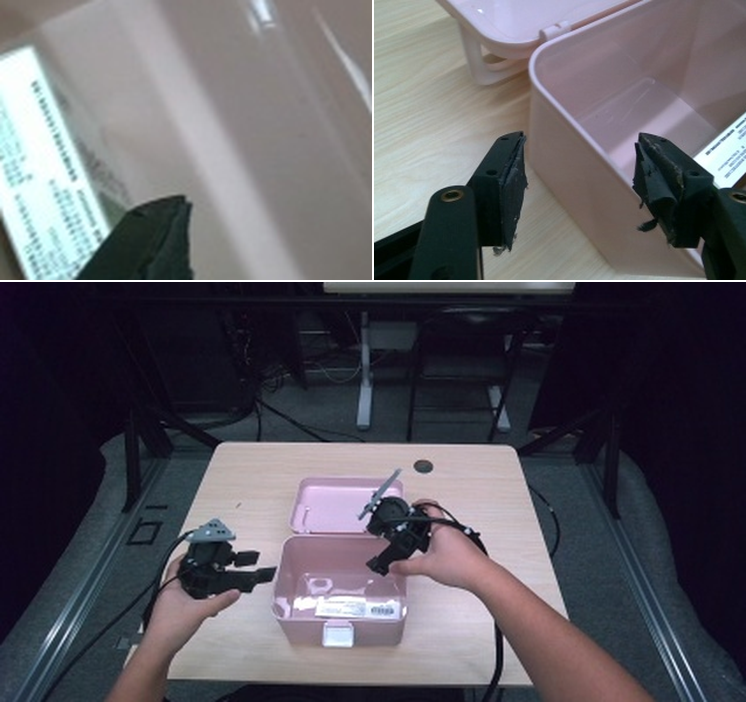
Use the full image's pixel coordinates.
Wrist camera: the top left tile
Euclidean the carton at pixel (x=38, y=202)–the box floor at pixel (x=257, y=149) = 13 centimetres
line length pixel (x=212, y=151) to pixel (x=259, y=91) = 4 centimetres
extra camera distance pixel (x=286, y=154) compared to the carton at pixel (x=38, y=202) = 9 centimetres
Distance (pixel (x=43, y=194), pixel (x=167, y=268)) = 11 centimetres
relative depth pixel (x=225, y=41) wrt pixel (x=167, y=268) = 21 centimetres
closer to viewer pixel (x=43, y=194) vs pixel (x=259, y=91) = Pixel (x=43, y=194)
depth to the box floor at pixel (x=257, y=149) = 28 centimetres
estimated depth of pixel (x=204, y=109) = 29 centimetres
